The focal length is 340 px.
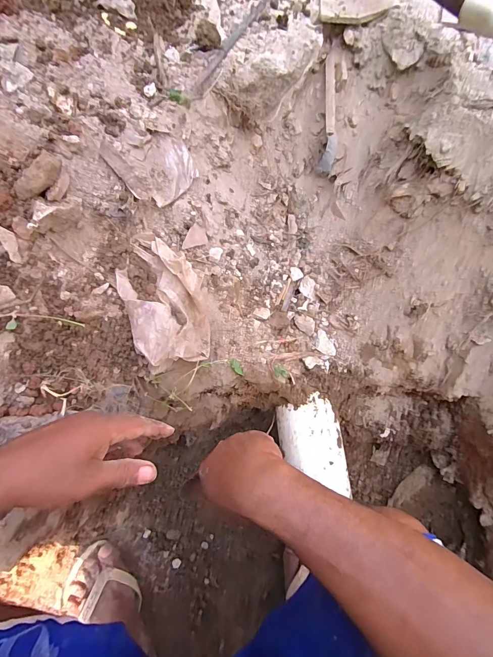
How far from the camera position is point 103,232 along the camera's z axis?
0.47 metres

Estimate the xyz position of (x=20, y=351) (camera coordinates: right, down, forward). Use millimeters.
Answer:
(-273, 28, 410)

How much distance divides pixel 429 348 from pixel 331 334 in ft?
0.54

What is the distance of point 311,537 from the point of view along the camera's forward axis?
0.27 m

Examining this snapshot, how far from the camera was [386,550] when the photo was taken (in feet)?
0.84

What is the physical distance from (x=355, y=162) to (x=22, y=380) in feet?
1.97

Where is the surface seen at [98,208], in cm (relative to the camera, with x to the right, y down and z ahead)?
(-20.3, -16.4, 46.4)

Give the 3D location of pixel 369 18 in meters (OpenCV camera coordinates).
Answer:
(0.183, -0.462, 0.504)

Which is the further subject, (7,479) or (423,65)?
(423,65)

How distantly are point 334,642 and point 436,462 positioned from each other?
0.49m

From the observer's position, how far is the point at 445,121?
1.577ft

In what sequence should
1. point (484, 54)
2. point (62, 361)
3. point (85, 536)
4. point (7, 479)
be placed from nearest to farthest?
point (7, 479) → point (62, 361) → point (484, 54) → point (85, 536)

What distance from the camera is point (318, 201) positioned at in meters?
0.61

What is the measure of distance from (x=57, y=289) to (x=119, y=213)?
130 millimetres

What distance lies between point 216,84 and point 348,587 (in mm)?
606

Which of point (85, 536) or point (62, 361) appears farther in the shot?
point (85, 536)

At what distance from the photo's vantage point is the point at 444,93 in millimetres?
488

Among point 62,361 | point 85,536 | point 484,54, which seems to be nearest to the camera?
point 62,361

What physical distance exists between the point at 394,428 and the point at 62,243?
2.199 ft

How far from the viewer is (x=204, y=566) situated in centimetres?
66.4

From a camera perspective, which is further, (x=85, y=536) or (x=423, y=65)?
(x=85, y=536)

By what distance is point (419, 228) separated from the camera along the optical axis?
544 millimetres

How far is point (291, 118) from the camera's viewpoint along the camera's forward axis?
0.57 m
